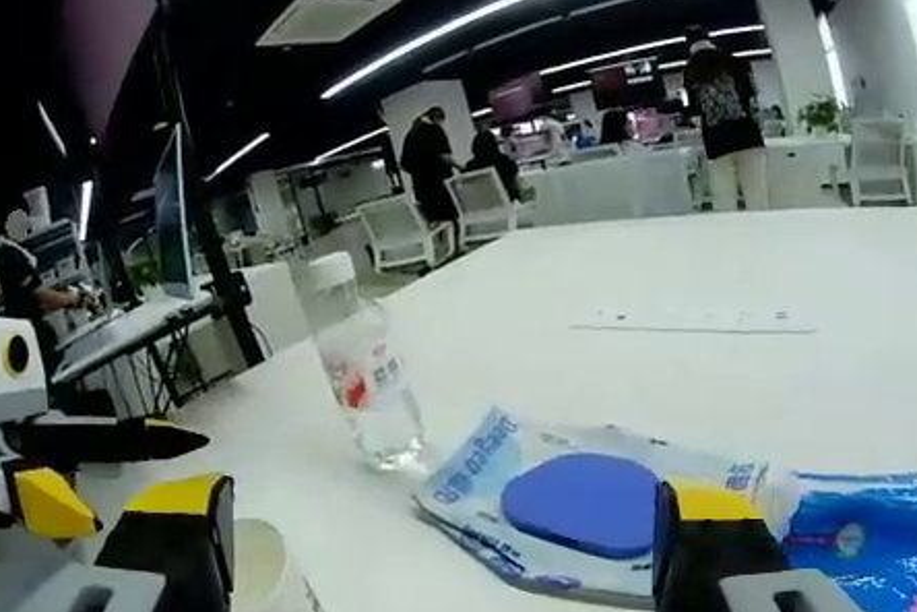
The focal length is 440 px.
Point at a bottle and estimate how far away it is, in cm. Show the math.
Pixel: (362, 360)
Opposite edges: (329, 377), (397, 353)
Apparent size = sqrt((397 - 329)^2 + (377 - 353)^2) = 72 px
Physical size ≈ 5.4 cm
Distance = focal length * physical size / apparent size = 440 * 5.4 / 72 = 33.0 cm
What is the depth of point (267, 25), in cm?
281.0
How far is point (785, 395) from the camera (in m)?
0.258
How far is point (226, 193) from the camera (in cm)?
473.7
